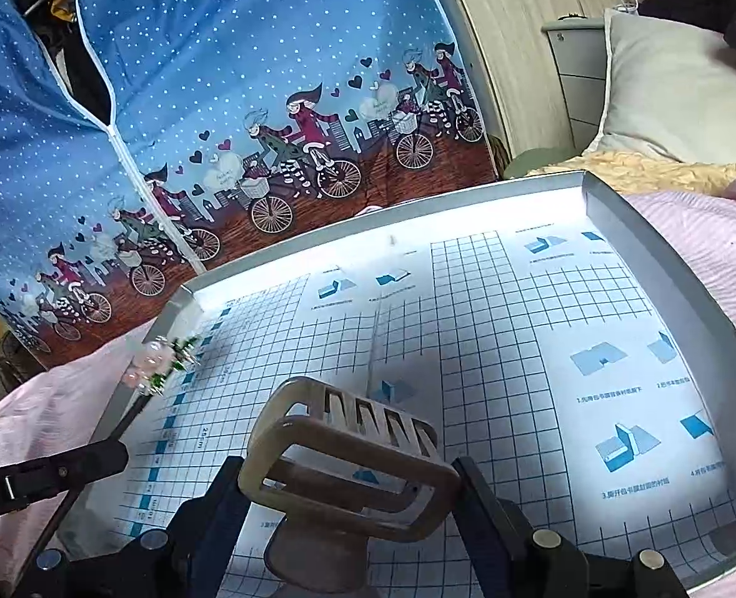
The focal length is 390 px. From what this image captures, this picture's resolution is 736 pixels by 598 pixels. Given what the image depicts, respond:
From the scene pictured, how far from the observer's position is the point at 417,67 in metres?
0.753

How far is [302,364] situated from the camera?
0.743 feet

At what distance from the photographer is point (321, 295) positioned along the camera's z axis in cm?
27.6

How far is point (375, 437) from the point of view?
0.098 meters

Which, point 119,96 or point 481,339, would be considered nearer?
point 481,339

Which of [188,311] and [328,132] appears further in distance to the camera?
[328,132]

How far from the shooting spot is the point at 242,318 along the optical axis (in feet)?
0.970

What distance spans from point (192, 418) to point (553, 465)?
0.700 ft

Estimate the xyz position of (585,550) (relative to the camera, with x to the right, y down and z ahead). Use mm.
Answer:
(77, 81, 95)

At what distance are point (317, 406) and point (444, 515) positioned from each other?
0.050 m

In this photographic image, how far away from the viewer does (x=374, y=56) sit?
70.8cm

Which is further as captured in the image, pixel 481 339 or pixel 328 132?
pixel 328 132

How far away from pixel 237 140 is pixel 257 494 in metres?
0.802

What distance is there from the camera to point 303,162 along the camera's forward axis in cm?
80.2

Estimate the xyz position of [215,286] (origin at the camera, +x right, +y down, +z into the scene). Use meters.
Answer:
(-0.135, -0.014, 0.325)

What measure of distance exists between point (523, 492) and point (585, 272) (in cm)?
13.7

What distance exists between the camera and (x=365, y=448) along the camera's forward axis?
9.3 cm

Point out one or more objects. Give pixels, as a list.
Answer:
- tray (730, 331)
